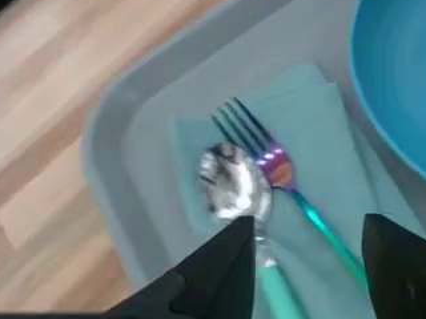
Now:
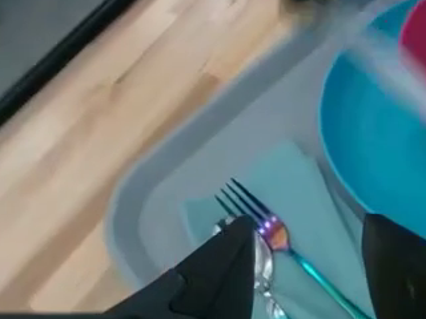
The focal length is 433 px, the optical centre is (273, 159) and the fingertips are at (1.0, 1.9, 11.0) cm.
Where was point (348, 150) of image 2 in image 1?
[379, 76]
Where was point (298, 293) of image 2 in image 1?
[297, 243]
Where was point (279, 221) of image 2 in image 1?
[285, 154]
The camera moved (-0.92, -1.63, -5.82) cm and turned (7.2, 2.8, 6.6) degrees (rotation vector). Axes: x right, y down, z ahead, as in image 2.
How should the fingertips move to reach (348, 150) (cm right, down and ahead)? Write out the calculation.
Same point in image 1: (379, 76)
Lens distortion: small
With the camera's turn undone = (379, 76) rotated by (-7.2, -2.8, -6.6) degrees = (348, 122)
Parallax in y = 122 − 150 = -28 px
Pixels from centre = 122 − 159 = -37 px
Depth = (focal length × move down − pixels from centre × move ahead) / parallax = (433 × (-1.63) − (-37) × (-5.82)) / (-28) = (-705.79 − 215.34) / (-28) = -921.13 / (-28) = 32.9 cm
Right of the camera = (x − centre x) × depth / focal length = (348 − 273) × 32.9 / 433 = 5.7 cm
Down from the camera = (y − centre y) × depth / focal length = (150 − 159) × 32.9 / 433 = -0.7 cm
Offset = (right, down, depth) − fingertips = (5.7, -0.7, 32.9) − (1.0, 1.9, 11.0) = (4.7, -2.6, 21.9) cm
Between the fingers? no
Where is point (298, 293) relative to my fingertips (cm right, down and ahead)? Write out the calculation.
Same point in image 1: (297, 243)
Lens distortion: small
With the camera's turn undone = (297, 243) rotated by (-7.2, -2.8, -6.6) degrees = (289, 299)
Parallax in x = 289 − 298 = -9 px, too small to triangulate
Depth by eye ≈ 29.2 cm
Right of the camera = (x − centre x) × depth / focal length = (298 − 273) × 29.2 / 433 = 1.7 cm
Down from the camera = (y − centre y) × depth / focal length = (293 − 159) × 29.2 / 433 = 9.0 cm
Offset = (right, down, depth) − fingertips = (1.7, 9.0, 29.2) − (1.0, 1.9, 11.0) = (0.7, 7.1, 18.2) cm
Between the fingers? no
